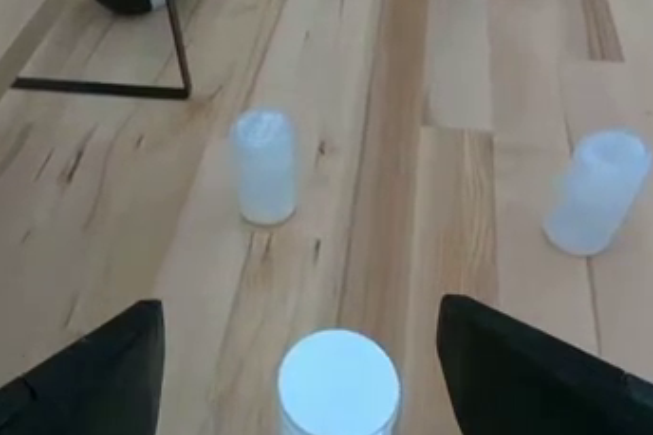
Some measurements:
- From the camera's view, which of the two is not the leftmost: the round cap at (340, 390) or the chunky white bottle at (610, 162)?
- the chunky white bottle
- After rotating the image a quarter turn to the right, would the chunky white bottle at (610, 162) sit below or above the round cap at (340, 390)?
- below
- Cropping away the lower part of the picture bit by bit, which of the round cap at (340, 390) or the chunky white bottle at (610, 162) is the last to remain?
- the chunky white bottle
